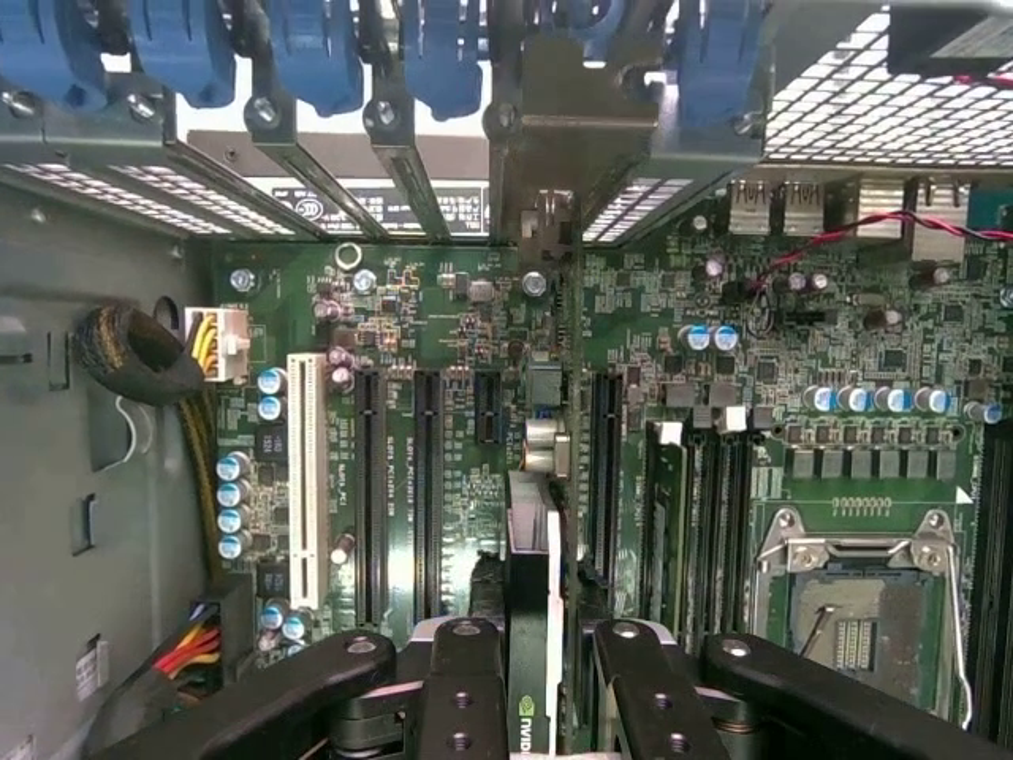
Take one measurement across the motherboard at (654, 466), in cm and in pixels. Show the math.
True span ≈ 27.4 cm
Opposite edges: (219, 446), (978, 482)
Span in pixels = √((978 − 219)² + (482 − 446)²) = 760 px
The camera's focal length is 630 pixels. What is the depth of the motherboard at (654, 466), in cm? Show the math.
Depth = focal length × true span / span in pixels = 630 × 27.4 / 760 = 22.7 cm
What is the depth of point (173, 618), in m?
0.203
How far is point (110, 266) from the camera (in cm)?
16.8
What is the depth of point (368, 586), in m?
0.221
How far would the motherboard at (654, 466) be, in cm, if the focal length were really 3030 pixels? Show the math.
Depth = focal length × true span / span in pixels = 3030 × 27.4 / 760 = 109.2 cm
